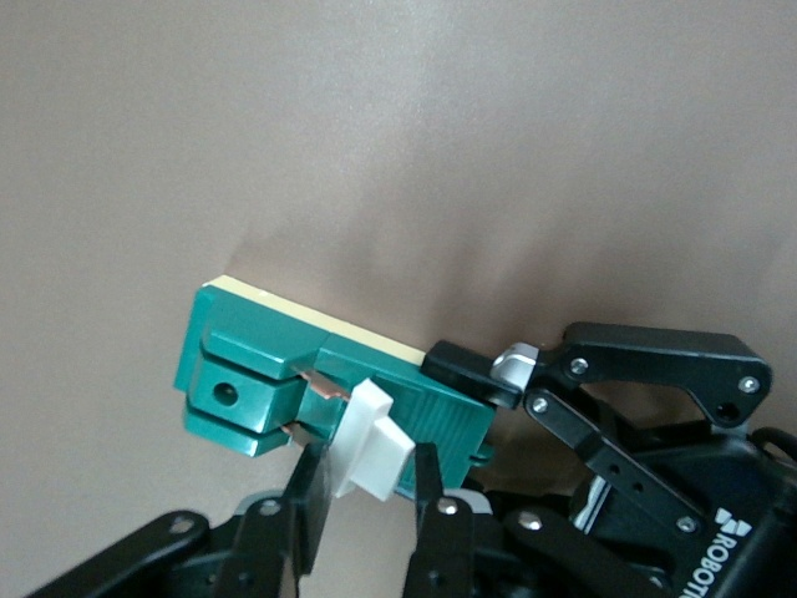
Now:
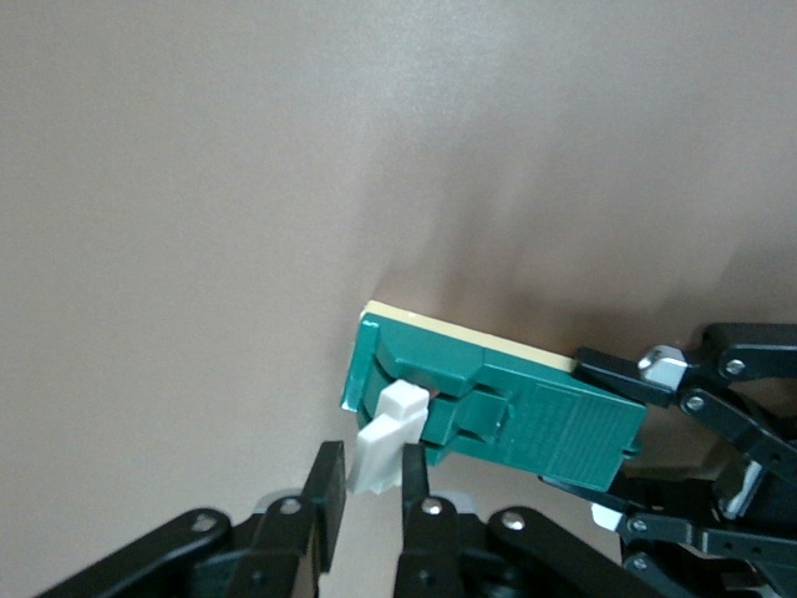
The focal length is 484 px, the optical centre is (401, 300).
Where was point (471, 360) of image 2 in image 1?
[304, 343]
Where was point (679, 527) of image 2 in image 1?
hidden
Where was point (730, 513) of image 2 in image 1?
[577, 529]
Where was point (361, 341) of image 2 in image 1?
[197, 314]
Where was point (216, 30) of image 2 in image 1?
out of view
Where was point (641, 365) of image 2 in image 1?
[496, 362]
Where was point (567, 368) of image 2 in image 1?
[415, 360]
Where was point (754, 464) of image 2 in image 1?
[598, 477]
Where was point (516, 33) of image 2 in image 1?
out of view
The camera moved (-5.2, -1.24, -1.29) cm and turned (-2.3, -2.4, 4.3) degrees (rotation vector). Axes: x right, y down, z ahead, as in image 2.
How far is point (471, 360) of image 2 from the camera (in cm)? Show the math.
Same point in image 1: (304, 343)
Lens distortion: small
Without the rotation = (304, 343) rotated by (2.3, 2.4, -4.3) degrees = (328, 330)
Parallax in x = 328 - 471 = -143 px
Pixels from centre = 328 - 401 = -73 px
Depth = (focal length * move right - pixels from centre * move ahead) / parallax = (484 * (-5.2) - (-73) * (-1.29)) / (-143) = (-2516.8 - 94.17) / (-143) = -2610.97 / (-143) = 18.3 cm
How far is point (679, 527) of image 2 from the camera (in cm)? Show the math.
Same point in image 1: hidden, so can't triangulate
Depth ~ 19.4 cm
